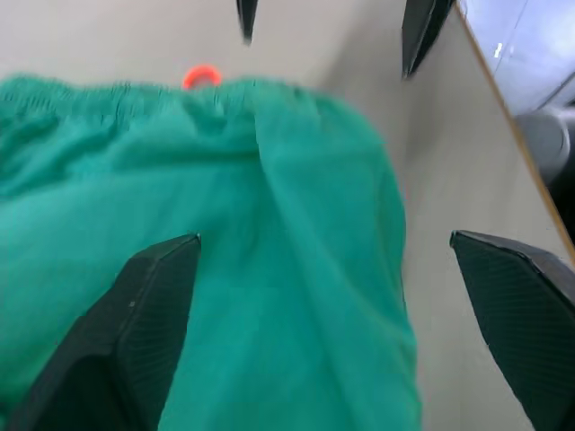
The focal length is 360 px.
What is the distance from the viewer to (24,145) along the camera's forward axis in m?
0.18

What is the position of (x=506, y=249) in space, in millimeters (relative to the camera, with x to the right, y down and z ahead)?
(48, 8, 77)

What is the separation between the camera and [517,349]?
0.07m

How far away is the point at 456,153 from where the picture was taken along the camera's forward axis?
0.21m

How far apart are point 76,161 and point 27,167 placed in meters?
0.02

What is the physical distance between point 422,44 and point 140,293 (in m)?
0.14

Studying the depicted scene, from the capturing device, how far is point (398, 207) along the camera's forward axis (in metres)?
0.15

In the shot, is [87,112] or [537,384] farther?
[87,112]

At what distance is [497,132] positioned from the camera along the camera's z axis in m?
0.22

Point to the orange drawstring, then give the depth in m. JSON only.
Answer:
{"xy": [202, 75], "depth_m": 0.240}

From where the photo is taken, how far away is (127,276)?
6.9cm

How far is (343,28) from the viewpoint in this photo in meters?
0.28

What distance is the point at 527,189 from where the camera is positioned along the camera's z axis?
0.638ft

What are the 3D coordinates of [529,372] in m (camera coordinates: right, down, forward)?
(0.047, 0.031, 0.068)

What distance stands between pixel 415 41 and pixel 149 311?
14.6 cm

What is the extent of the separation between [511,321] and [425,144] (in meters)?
0.16

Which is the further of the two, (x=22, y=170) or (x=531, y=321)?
(x=22, y=170)

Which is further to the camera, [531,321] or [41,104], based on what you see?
[41,104]
